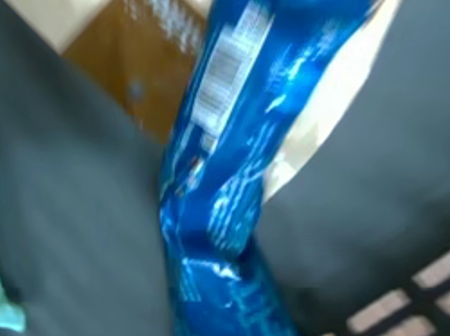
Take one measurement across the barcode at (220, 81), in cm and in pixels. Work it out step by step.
Physical size ≈ 5.0 cm
Edge pixels: (200, 126), (257, 4)
Apparent size = √((257 - 200)² + (126 - 4)²) = 135 px
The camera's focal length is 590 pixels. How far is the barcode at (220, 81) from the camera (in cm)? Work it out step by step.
Depth = focal length × physical size / apparent size = 590 × 5.0 / 135 = 21.9 cm
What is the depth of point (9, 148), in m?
0.262
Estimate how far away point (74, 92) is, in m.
0.261
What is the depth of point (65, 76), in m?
0.260
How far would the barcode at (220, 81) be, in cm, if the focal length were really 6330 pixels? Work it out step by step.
Depth = focal length × physical size / apparent size = 6330 × 5.0 / 135 = 234.4 cm
